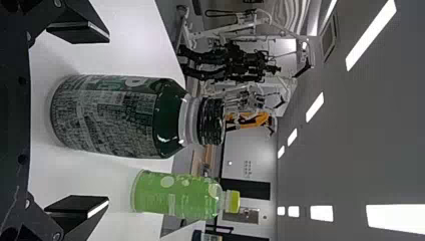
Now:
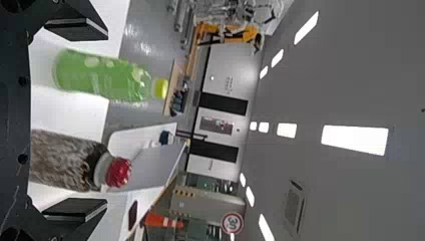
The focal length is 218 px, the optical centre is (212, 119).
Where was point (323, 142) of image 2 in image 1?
[370, 224]
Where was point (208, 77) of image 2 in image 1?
[226, 163]
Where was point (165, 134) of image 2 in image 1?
[198, 234]
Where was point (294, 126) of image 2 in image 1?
[329, 207]
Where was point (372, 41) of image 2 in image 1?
[387, 112]
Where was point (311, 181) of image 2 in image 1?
out of view
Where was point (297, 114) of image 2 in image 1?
[329, 194]
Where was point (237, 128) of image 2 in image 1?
[263, 214]
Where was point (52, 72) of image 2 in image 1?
[130, 196]
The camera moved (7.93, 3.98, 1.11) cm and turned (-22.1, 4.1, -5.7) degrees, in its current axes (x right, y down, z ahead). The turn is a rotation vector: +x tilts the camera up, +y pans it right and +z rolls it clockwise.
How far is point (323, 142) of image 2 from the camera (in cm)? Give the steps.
In image 1: (370, 224)
Lens distortion: small
Without the rotation = (370, 224) rotated by (22.1, -4.1, 5.7) degrees = (327, 142)
Shift in x = 327 - 323 = 4 px, too small to triangulate
Depth by eye ~ 312.0 cm
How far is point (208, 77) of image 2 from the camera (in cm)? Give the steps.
In image 1: (226, 163)
Lens distortion: small
Without the rotation = (226, 163) rotated by (22.1, -4.1, 5.7) degrees = (210, 78)
Shift in x = 210 - 208 = 2 px, too small to triangulate
Depth by eye ~ 835.5 cm
